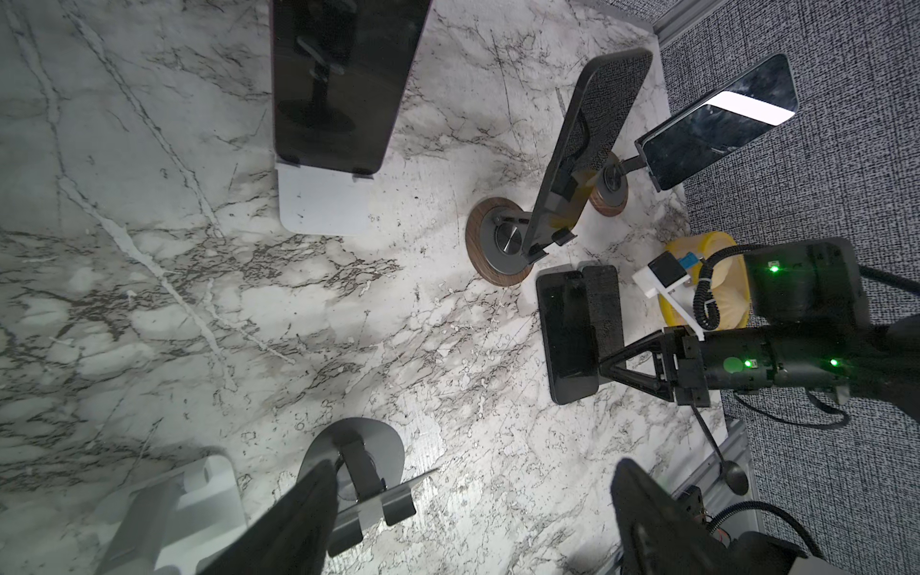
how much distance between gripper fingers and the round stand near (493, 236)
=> 27.3 cm
